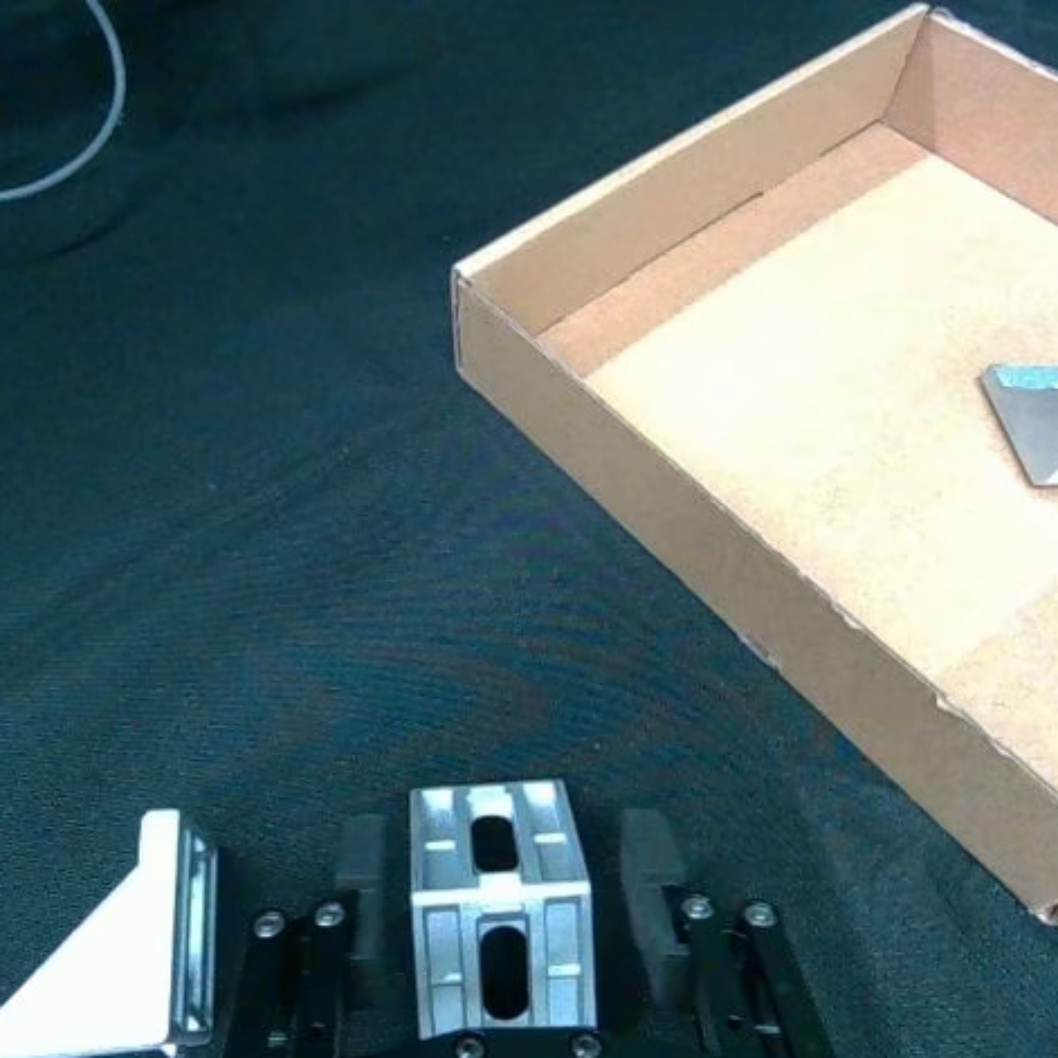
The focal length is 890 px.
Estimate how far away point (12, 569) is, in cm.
23.4
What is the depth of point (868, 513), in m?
0.236
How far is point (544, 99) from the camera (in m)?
0.335
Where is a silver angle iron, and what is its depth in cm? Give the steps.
Location: (495, 897)
Endpoints: (413, 914), (592, 902)
Apparent size = sqrt((592 - 413)^2 + (914 - 902)^2) = 179 px
Real size: about 3.3 cm
Depth = focal length * real size / apparent size = 890 * 3.3 / 179 = 16.4 cm
